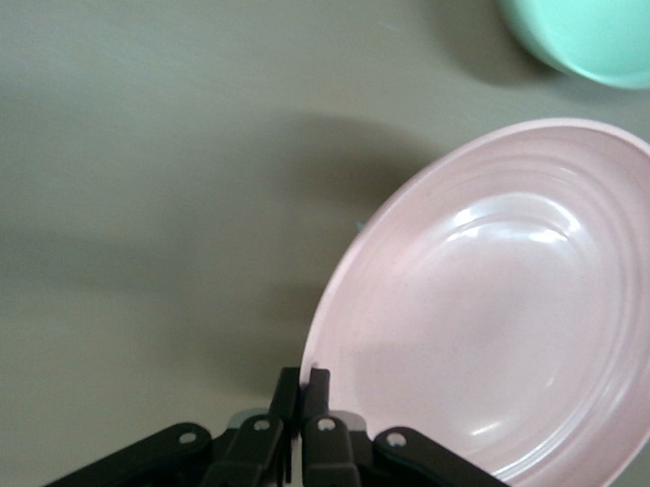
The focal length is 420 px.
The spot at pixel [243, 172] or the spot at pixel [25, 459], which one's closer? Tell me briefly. That's the spot at pixel [243, 172].
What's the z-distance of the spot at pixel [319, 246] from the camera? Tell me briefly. Around 284 millimetres.
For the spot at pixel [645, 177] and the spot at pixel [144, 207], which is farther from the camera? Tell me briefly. That would be the spot at pixel [144, 207].
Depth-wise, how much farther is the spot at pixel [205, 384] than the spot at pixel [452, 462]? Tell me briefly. Something like 206 millimetres.
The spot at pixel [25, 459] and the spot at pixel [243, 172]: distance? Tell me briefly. About 268 millimetres, straight-line.
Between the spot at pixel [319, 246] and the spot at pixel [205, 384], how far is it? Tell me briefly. It comes to 131 millimetres.
